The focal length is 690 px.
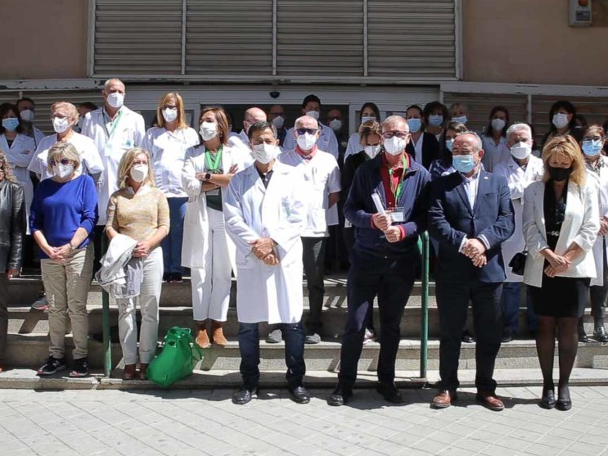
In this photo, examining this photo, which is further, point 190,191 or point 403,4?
point 403,4

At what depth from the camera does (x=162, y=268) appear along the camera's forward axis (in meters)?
6.01

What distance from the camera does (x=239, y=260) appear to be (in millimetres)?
5758

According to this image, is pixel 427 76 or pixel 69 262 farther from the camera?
pixel 427 76

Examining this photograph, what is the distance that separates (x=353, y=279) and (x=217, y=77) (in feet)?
16.0

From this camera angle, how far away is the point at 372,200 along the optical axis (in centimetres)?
557

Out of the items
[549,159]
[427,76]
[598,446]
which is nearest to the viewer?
[598,446]

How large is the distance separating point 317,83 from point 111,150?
367 centimetres

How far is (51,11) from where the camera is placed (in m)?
9.52

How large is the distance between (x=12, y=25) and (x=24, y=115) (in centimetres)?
218

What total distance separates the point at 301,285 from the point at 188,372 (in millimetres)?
1277

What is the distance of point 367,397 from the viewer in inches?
228

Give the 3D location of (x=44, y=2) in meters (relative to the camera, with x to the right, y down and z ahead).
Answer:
(-3.59, -3.13, 9.51)

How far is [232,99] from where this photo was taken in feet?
31.5

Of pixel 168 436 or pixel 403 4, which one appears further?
pixel 403 4

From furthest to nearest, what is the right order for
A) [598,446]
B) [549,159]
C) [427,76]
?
[427,76] → [549,159] → [598,446]

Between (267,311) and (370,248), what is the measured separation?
38.7 inches

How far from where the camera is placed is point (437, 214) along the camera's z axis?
546cm

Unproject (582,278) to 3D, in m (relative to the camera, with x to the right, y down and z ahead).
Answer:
(2.23, 0.41, 5.51)

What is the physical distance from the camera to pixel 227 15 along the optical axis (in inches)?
379

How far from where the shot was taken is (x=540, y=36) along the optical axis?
31.9 feet

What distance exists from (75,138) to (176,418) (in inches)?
117

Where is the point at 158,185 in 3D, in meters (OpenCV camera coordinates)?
(-1.42, -0.41, 6.67)
